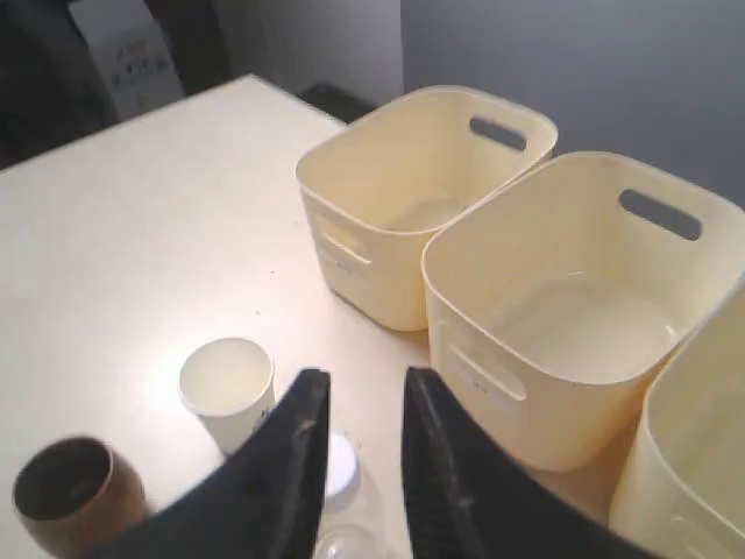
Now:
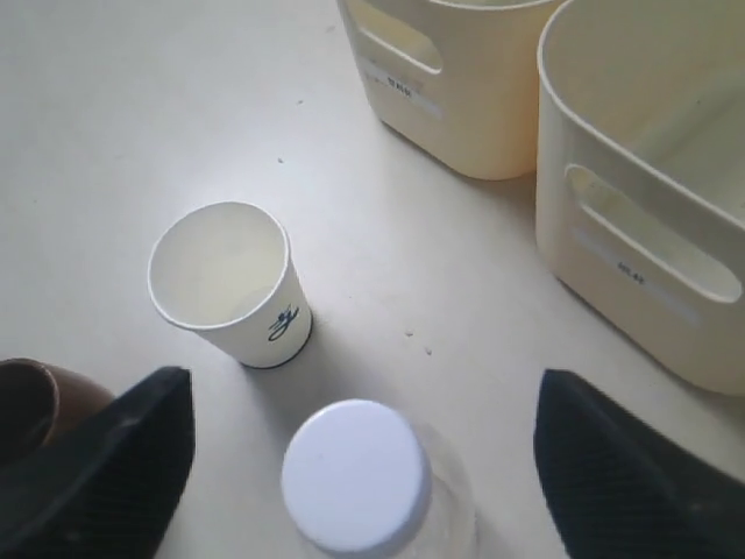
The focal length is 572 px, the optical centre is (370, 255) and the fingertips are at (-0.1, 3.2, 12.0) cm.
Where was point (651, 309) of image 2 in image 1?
[493, 411]
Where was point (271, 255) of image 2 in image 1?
[259, 373]
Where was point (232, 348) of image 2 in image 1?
[222, 438]
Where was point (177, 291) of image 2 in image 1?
[197, 391]
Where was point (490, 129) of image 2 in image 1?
[401, 298]
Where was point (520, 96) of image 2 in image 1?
[417, 281]
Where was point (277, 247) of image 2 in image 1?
[265, 368]
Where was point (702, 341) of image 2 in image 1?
[520, 430]
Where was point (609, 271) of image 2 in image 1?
[469, 388]
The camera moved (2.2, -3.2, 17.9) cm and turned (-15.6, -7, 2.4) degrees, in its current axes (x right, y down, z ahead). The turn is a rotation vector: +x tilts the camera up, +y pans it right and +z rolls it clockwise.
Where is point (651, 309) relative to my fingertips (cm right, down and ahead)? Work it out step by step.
Same point in image 1: (493, 411)
Lens distortion: small
With the camera's turn undone = (493, 411) rotated by (15.6, 7, -2.4) degrees = (566, 247)
Parallax in x = 566 − 651 = -85 px
Pixels from centre = 566 − 370 = 196 px
Depth = (focal length × move right − pixels from centre × move ahead) / parallax = (572 × 2.2 − 196 × 17.9) / (-85) = (1258.4 − 3508.4) / (-85) = -2250 / (-85) = 26.5 cm
Right of the camera = (x − centre x) × depth / focal length = (651 − 370) × 26.5 / 572 = 13.0 cm
Down from the camera = (y − centre y) × depth / focal length = (309 − 255) × 26.5 / 572 = 2.5 cm
From the fingertips = (right, down, depth) − fingertips = (13.0, 2.5, 26.5) − (-0.1, 3.2, 12.0) = (13.1, -0.7, 14.5) cm
Between the fingers? no
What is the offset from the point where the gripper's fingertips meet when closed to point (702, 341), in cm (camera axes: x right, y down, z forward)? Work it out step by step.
Same point in image 1: (520, 430)
Lens distortion: small
With the camera's turn undone = (520, 430) rotated by (15.6, 7, -2.4) degrees = (594, 265)
Parallax in x = 594 − 702 = -108 px
Pixels from centre = 594 − 370 = 224 px
Depth = (focal length × move right − pixels from centre × move ahead) / parallax = (572 × 2.2 − 224 × 17.9) / (-108) = (1258.4 − 4009.6) / (-108) = -2751.2 / (-108) = 25.5 cm
Right of the camera ≈ 14.6 cm
Down from the camera ≈ 3.8 cm
From the fingertips = (right, down, depth) − fingertips = (14.6, 3.8, 25.5) − (-0.1, 3.2, 12.0) = (14.7, 0.6, 13.5) cm
Between the fingers? no
